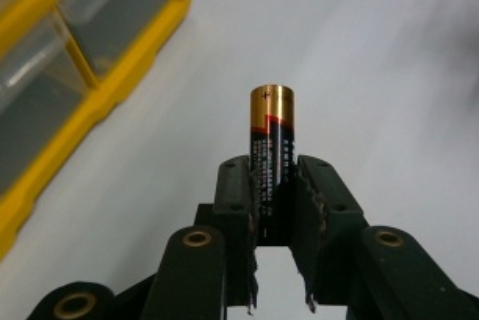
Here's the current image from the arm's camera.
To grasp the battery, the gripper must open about 1 centimetre.
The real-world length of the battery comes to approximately 4 centimetres.
